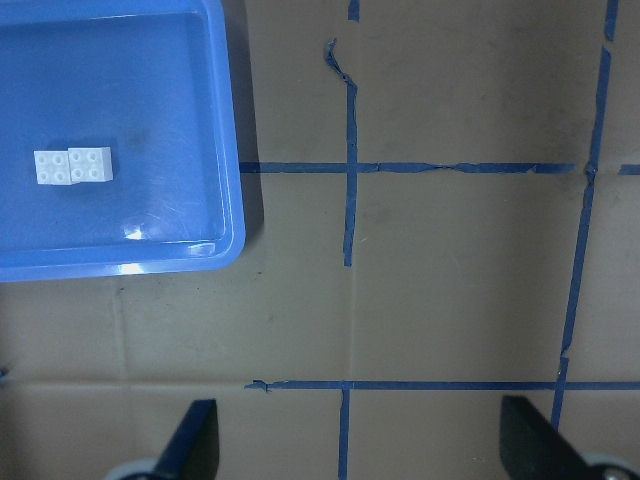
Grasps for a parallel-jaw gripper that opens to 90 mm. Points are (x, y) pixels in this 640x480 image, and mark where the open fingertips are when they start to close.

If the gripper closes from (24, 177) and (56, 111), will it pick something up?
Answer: No

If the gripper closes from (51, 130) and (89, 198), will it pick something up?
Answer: Yes

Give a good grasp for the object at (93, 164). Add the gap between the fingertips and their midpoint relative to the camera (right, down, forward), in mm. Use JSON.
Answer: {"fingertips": [[74, 136], [81, 192]], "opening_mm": 54, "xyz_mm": [-240, -74, 456]}

